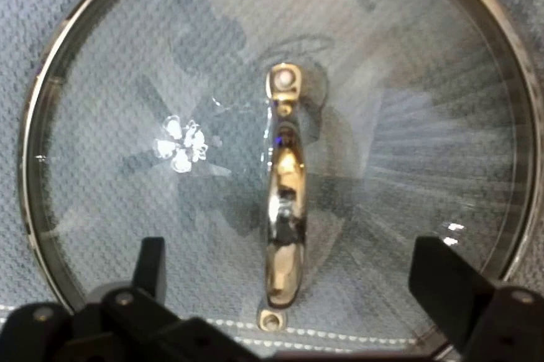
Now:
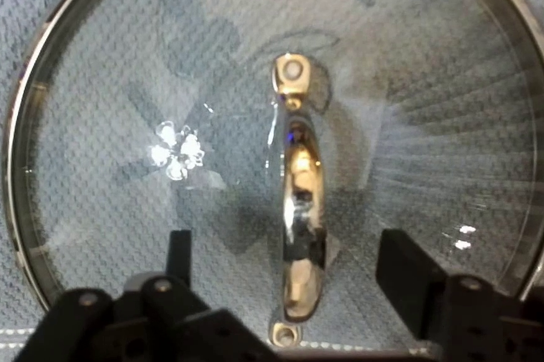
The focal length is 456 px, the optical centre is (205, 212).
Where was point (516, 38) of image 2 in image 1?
[499, 51]
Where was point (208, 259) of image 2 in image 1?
[205, 248]
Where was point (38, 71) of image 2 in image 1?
[54, 66]
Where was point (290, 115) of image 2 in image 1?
[280, 120]
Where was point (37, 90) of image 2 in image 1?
[53, 84]
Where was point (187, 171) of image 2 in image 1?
[191, 164]
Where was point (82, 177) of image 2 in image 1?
[90, 169]
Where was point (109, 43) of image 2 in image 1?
[119, 46]
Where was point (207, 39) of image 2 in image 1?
[210, 44]
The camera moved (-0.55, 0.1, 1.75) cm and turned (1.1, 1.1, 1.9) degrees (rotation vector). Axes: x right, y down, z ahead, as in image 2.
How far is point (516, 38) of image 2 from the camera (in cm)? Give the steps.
Match in image 1: (499, 51)
Lens distortion: small
With the camera's turn undone = (499, 51) rotated by (-1.1, -1.1, -1.9) degrees = (480, 53)
Disparity in x = 480 - 516 = -36 px
Pixels from centre = 480 - 205 = 275 px
Depth = (focal length * move right - pixels from centre * move ahead) / disparity = (456 * (-0.55) - 275 * 1.75) / (-36) = (-250.8 - 481.25) / (-36) = -732.05 / (-36) = 20.3 cm
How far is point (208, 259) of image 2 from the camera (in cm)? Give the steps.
Match in image 1: (205, 248)
Lens distortion: small
With the camera's turn undone = (205, 248) rotated by (-1.1, -1.1, -1.9) degrees = (198, 257)
Disparity in x = 198 - 208 = -10 px
Pixels from centre = 198 - 205 = -7 px
Depth = (focal length * move right - pixels from centre * move ahead) / disparity = (456 * (-0.55) - (-7) * 1.75) / (-10) = (-250.8 - (-12.25)) / (-10) = -238.55 / (-10) = 23.9 cm
